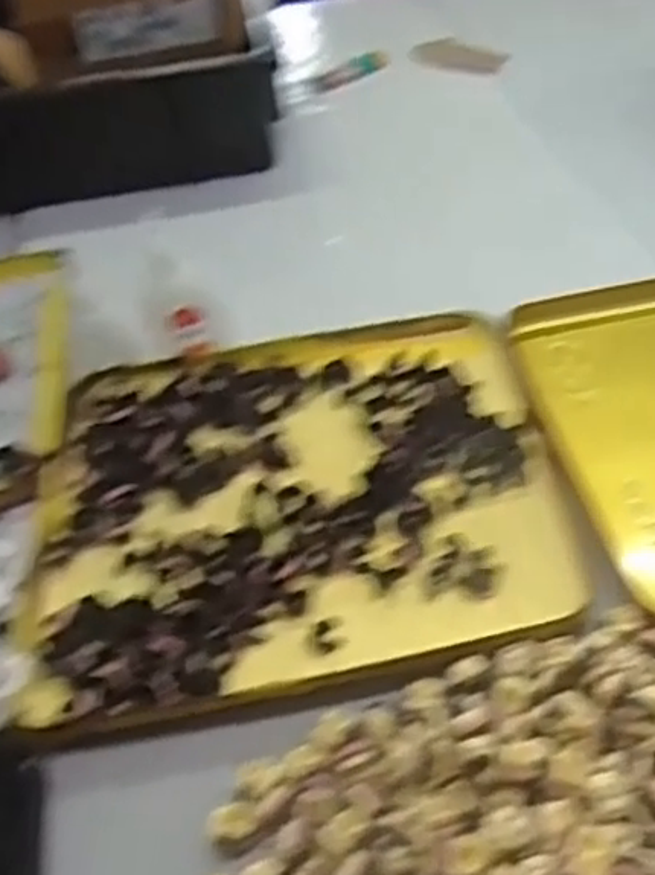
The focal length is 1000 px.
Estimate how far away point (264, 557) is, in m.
0.473
